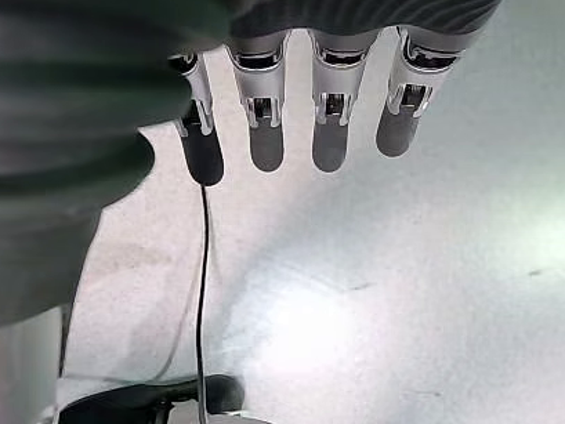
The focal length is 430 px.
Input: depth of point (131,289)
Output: 531 millimetres
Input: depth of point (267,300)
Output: 562 millimetres
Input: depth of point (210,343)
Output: 537 millimetres
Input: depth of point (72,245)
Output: 74 millimetres
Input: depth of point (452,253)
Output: 625 millimetres
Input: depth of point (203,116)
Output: 167 millimetres
